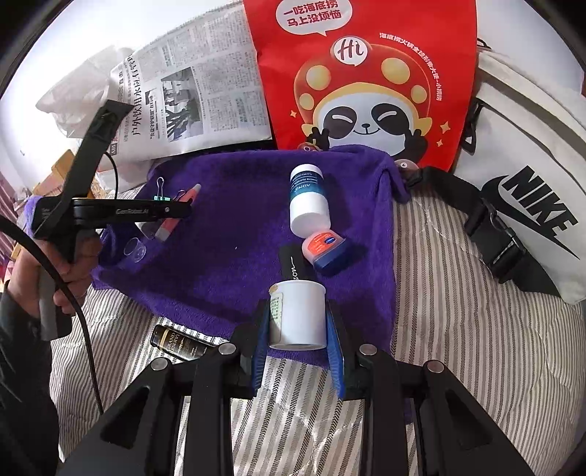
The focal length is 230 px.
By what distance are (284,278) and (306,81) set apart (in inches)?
7.90

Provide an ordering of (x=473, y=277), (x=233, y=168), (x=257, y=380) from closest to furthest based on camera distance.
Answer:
(x=257, y=380), (x=473, y=277), (x=233, y=168)

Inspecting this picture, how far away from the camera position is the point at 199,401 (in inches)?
1.86

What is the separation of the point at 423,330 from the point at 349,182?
0.169 m

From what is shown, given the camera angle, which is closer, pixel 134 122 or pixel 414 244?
pixel 414 244

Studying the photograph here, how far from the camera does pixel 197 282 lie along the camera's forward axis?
201 mm

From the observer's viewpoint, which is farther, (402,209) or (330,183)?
(330,183)

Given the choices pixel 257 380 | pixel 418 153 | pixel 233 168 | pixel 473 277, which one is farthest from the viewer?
pixel 233 168

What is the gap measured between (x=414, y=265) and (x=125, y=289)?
0.906 feet

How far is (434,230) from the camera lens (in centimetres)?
20.4

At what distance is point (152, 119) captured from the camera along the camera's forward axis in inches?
9.43

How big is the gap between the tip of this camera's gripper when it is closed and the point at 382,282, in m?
0.060

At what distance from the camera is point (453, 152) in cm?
19.7

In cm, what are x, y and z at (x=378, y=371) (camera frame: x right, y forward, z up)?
(2.6, 6.1, -3.9)

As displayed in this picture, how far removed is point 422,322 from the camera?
15.4 cm

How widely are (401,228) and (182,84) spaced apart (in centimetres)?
32.7

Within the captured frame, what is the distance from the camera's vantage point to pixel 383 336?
12.1 cm

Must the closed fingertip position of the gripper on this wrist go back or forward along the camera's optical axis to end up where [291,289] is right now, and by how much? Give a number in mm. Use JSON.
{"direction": "back", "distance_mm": 24}

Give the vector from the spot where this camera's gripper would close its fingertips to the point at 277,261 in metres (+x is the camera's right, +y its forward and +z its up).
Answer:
(-0.020, 0.073, 0.025)

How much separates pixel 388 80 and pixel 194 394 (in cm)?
26.1

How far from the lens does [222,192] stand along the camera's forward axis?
0.275 metres

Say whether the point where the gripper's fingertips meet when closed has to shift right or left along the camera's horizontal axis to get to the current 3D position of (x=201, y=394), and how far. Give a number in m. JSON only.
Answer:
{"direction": "left", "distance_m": 0.028}

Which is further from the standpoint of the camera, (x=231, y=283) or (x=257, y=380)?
(x=231, y=283)

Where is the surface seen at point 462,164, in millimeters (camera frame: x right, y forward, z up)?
(194, 199, 99)

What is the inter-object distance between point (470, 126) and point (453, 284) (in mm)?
172

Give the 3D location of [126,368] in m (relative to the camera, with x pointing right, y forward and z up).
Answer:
(-0.177, 0.157, -0.123)

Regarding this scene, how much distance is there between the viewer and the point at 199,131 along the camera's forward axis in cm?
25.7
